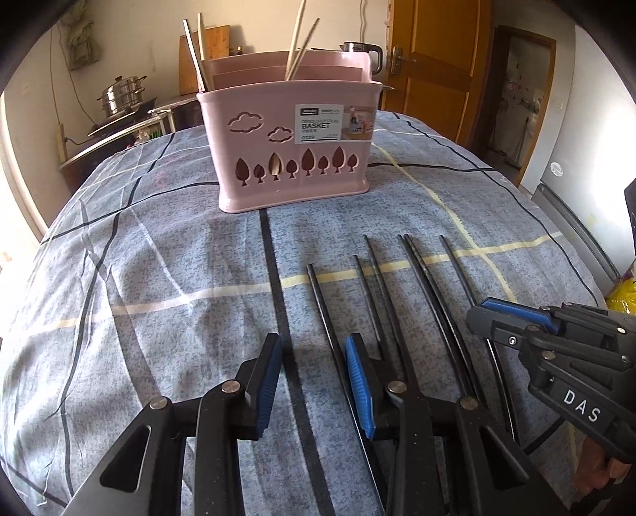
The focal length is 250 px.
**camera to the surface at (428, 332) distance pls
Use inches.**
5.2 in

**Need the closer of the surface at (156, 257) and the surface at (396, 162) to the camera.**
the surface at (156, 257)

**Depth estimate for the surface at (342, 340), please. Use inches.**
5.1 in

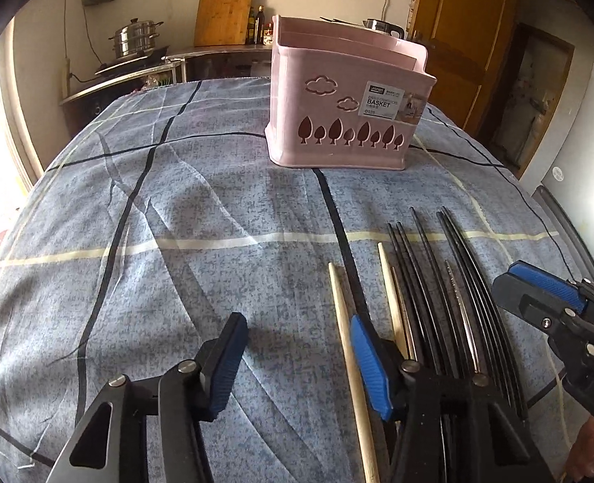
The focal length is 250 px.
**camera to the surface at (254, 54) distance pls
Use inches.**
44.2 in

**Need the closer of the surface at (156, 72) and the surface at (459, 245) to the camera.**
the surface at (459, 245)

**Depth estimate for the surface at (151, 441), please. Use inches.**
2.9 in

